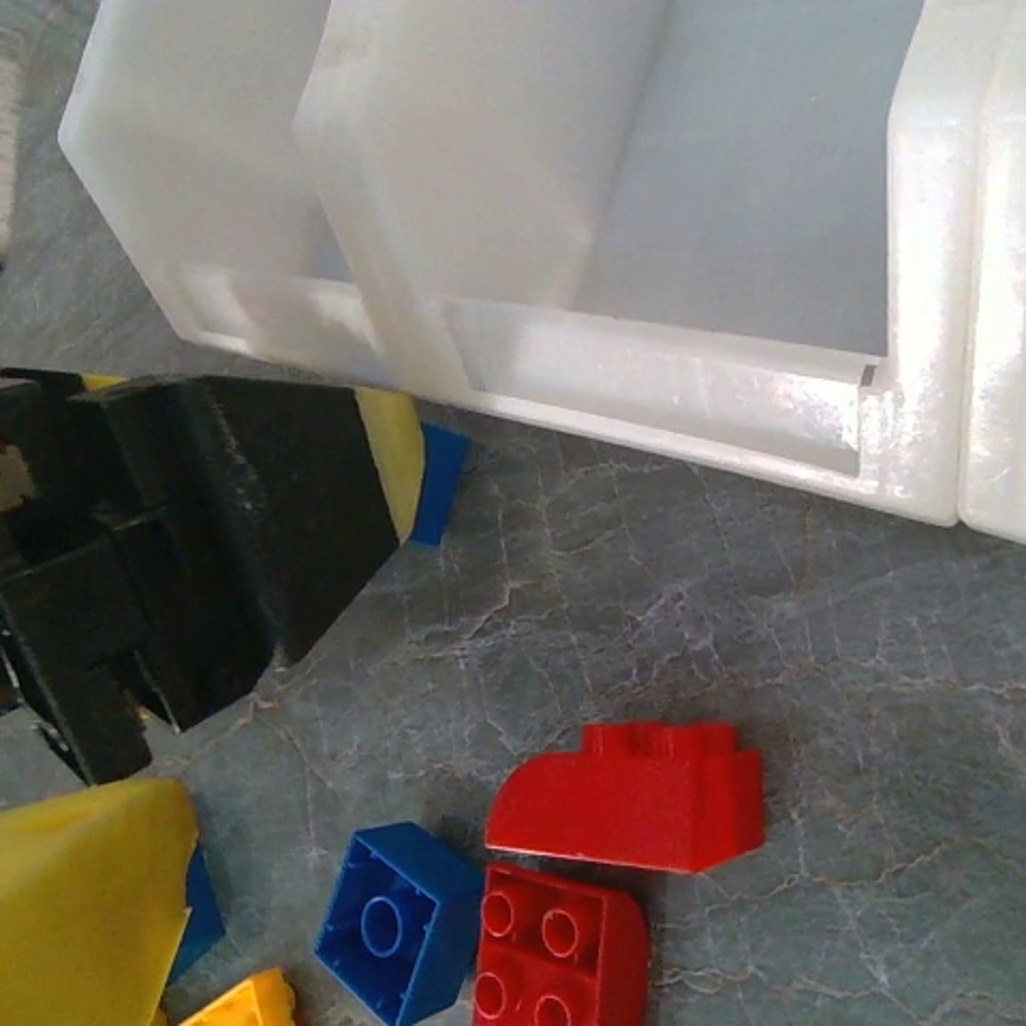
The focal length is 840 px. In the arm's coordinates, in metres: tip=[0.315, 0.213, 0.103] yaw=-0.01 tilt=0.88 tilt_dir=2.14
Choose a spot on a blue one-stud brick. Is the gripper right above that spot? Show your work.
Blue one-stud brick: at (402, 920)
Spot straight below the gripper: (856, 774)
Offset right in the picture ≈ -0.099 m
Offset up in the picture ≈ -0.034 m
Picture right, in the arm's axes = (cos(yaw), sin(yaw)) = (cos(-0.01), sin(-0.01)) = (1.000, -0.010)
Picture up, in the arm's axes = (-sin(yaw), cos(yaw)) = (0.010, 1.000)
Move = offset right × picture right + offset up × picture up = -0.099 × (1.000, -0.010) + (-0.034) × (0.010, 1.000) = (-0.099, -0.033) m
Target = tip + move = (0.315, 0.213) + (-0.099, -0.033) = (0.216, 0.180) m
Length of the move = √((-0.099)² + (-0.033)²) = 0.104 m
Lined up (within 0.02 m)? 0.104 ≥ 0.02, so no
